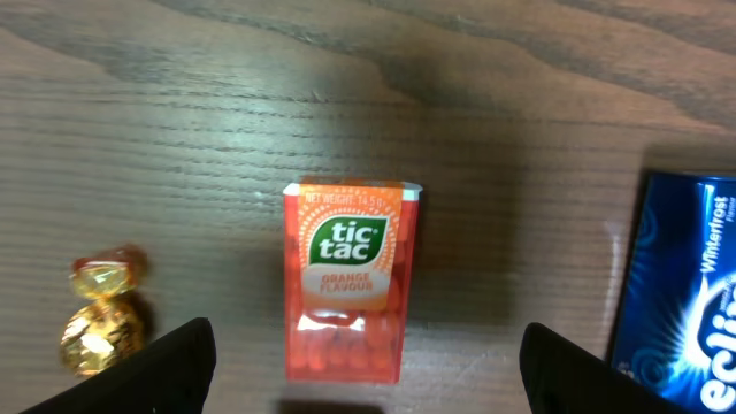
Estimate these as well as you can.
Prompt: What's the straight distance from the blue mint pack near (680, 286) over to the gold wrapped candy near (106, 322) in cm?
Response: ~17.5 centimetres.

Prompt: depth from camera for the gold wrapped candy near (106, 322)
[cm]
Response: ~11.0 centimetres.

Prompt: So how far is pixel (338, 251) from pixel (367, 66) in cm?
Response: ~5.6 centimetres.

